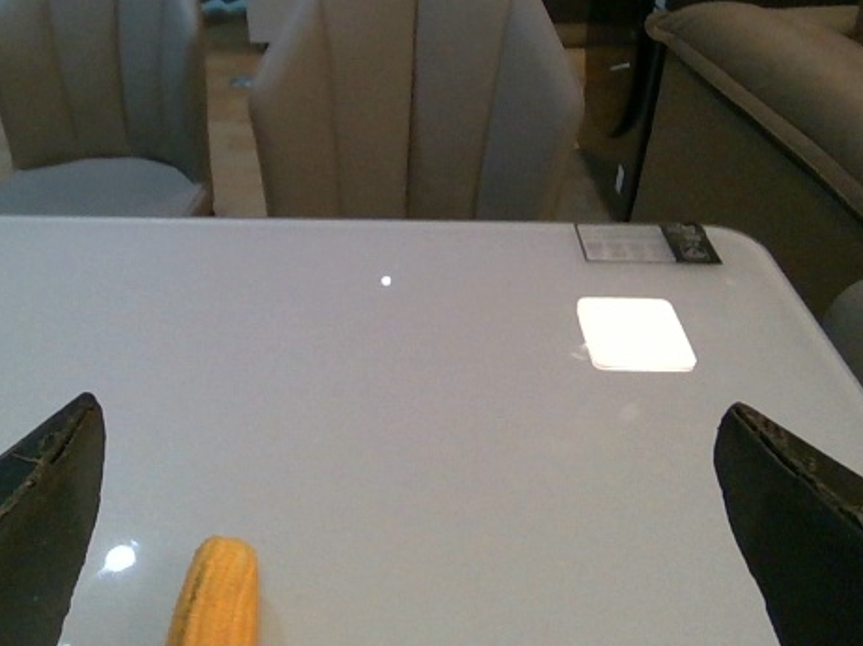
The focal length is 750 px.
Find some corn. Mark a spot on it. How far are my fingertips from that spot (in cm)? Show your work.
Where the fingertips would meet: at (406, 426), depth: about 10.0 cm
Corn: at (213, 620), depth: about 36.6 cm
Forward = object depth - fingertip depth = 36.6 - 10.0 = 26.6 cm
Right of the fingertips: about -7.4 cm
Down from the fingertips: about 15.7 cm
Straight-line distance = sqrt(forward^2 + right^2 + down^2) = sqrt(26.6^2 + (-7.4)^2 + 15.7^2) = 31.8 cm
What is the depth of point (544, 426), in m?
0.574
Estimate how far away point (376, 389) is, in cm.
60.9
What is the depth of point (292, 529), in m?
0.489
